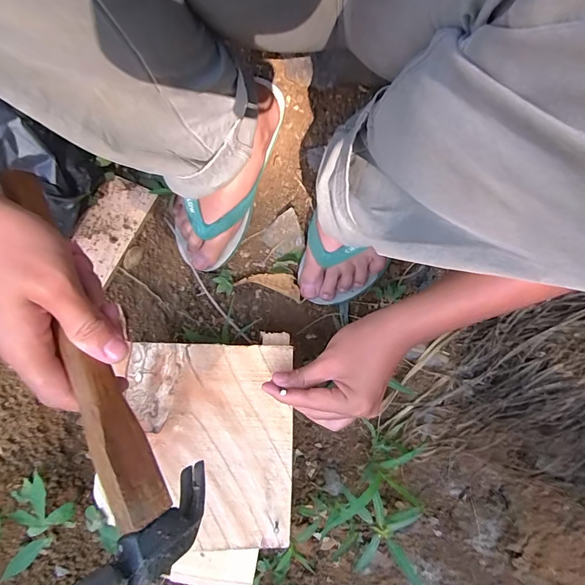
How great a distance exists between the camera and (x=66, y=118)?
0.867ft

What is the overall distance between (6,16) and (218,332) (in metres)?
0.369

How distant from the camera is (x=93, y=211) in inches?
20.09

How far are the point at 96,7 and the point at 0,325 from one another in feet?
0.570

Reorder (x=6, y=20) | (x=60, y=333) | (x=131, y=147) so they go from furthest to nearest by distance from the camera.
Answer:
(x=131, y=147)
(x=60, y=333)
(x=6, y=20)

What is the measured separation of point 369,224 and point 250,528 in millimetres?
319

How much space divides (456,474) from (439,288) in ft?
0.837

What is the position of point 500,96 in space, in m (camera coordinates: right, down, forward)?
(0.065, -0.062, 0.121)

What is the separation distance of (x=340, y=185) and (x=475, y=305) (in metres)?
0.151

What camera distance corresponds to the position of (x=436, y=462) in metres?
0.460

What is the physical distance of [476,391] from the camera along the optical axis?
0.447 metres

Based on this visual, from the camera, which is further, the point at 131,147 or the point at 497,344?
the point at 497,344

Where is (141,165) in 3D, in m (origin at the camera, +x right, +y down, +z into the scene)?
(-0.128, -0.108, 0.328)

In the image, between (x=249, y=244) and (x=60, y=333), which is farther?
(x=249, y=244)

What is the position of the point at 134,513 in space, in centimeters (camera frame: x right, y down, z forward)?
(-9.1, 12.8, 22.3)

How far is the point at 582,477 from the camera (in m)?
0.388

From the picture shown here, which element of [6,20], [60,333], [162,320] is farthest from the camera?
[162,320]

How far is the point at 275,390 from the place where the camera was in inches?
14.04

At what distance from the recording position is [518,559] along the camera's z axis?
406 mm

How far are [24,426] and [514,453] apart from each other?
55.5cm

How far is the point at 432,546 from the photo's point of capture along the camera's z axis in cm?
46.3

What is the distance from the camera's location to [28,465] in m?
0.436

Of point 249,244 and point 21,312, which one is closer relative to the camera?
point 21,312
